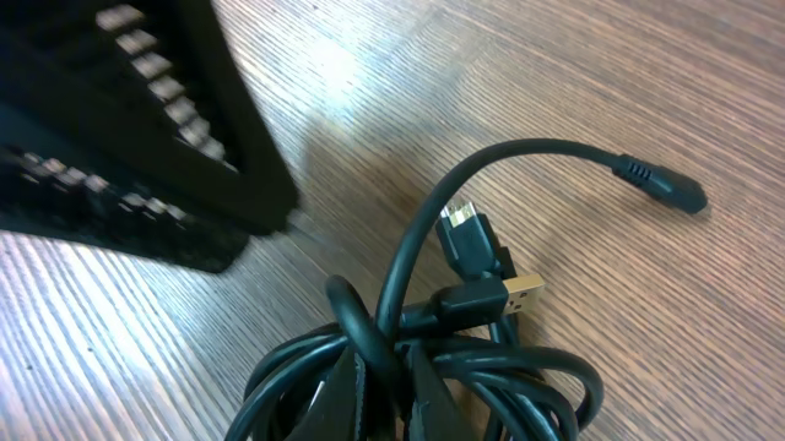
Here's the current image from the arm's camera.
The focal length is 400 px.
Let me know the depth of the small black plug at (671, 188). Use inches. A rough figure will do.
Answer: 6
